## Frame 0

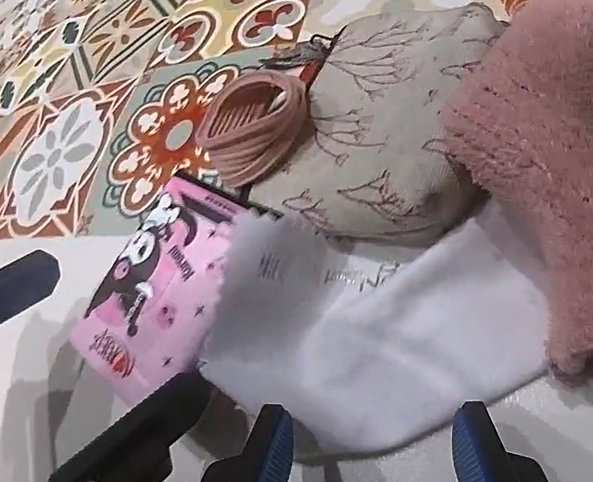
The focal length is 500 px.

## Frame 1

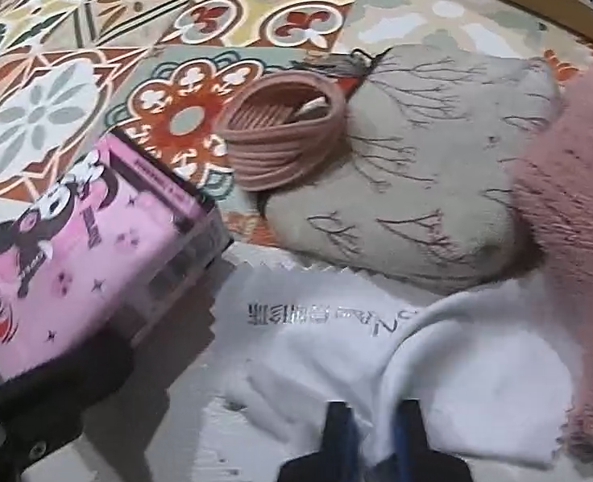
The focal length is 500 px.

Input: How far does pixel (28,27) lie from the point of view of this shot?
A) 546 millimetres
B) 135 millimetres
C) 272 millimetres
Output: C) 272 millimetres
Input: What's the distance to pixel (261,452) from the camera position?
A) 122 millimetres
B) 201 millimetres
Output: A) 122 millimetres
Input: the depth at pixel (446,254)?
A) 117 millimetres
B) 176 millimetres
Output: A) 117 millimetres
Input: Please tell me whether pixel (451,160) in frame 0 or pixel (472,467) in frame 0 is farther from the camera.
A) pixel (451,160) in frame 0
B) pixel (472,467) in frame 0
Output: A) pixel (451,160) in frame 0
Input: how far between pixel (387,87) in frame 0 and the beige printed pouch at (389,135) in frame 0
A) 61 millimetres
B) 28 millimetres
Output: B) 28 millimetres
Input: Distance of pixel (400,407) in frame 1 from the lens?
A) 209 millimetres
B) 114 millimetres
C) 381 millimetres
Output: B) 114 millimetres
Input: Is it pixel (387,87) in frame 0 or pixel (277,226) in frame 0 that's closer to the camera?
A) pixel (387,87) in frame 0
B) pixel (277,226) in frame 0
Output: B) pixel (277,226) in frame 0
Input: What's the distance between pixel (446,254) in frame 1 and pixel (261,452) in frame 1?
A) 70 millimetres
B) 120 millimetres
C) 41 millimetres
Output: A) 70 millimetres
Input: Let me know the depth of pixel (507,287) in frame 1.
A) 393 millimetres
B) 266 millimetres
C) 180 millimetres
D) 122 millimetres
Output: D) 122 millimetres
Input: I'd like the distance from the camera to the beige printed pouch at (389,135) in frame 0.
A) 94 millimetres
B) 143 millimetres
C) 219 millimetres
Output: B) 143 millimetres
